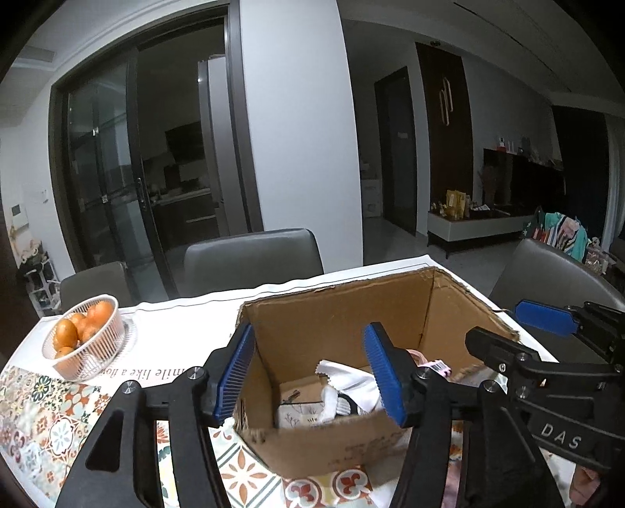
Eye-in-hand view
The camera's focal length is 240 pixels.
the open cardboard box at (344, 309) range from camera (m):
0.261
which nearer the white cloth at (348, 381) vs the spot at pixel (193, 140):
white cloth at (348, 381)
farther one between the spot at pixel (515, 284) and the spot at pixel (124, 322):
spot at pixel (124, 322)
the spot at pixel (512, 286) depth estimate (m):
0.399
